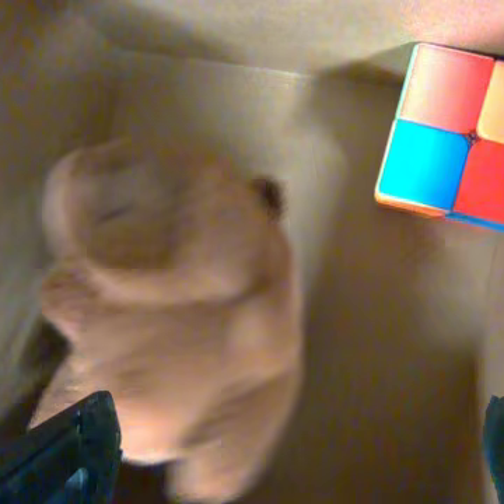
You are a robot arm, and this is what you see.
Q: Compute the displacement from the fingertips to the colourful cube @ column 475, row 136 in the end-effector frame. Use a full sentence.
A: Along the gripper's own axes, the colourful cube @ column 475, row 136 is offset from the fingertips by 5.3 centimetres right, 4.4 centimetres up and 7.4 centimetres forward.
